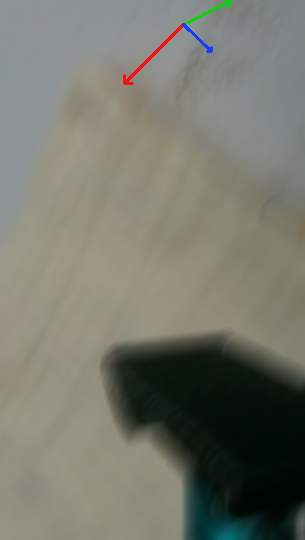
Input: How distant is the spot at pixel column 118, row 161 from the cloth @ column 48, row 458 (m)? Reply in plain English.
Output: Straight line: 0.131 meters.
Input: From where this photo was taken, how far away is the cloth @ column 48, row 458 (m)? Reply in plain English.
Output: 0.241 meters from the camera.
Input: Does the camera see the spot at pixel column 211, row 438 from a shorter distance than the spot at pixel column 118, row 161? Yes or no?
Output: Yes
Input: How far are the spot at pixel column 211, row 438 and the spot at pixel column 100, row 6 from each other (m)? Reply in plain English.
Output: Roughly 0.164 meters.
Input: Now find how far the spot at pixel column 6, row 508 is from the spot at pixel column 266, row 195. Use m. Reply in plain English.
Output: 0.195 meters
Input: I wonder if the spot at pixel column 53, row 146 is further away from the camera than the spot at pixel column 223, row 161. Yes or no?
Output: Yes
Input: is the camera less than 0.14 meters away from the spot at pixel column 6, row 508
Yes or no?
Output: No
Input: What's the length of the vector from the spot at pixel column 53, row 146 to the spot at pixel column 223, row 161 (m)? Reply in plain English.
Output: roughly 0.078 meters
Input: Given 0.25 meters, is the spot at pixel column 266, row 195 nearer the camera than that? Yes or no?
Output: Yes
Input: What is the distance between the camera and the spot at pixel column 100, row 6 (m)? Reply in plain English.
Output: Depth: 0.186 meters.
